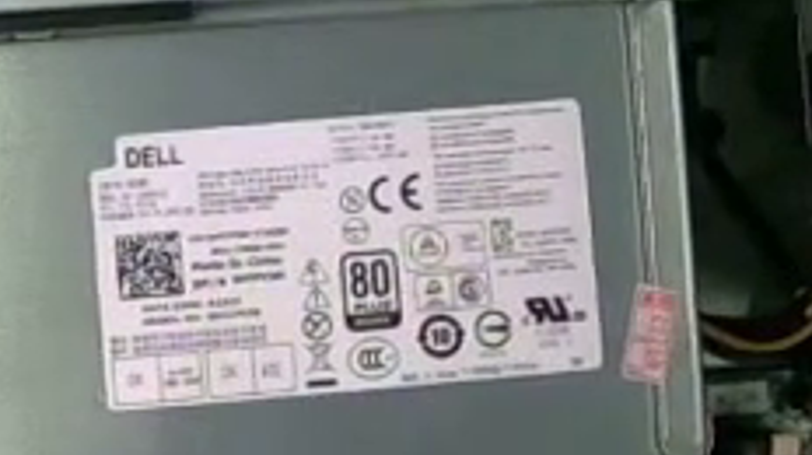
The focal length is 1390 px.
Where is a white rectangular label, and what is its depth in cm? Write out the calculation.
Pixel: (344, 253)
Edge pixels: (100, 276), (588, 234)
Size in the image = √((588 − 100)² + (276 − 234)²) = 490 px
Real size ≈ 7.7 cm
Depth = focal length × real size ÷ size in the image = 1390 × 7.7 ÷ 490 = 21.8 cm
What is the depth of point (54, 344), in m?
0.214
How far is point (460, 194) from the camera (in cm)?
21.7
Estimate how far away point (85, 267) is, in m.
0.215
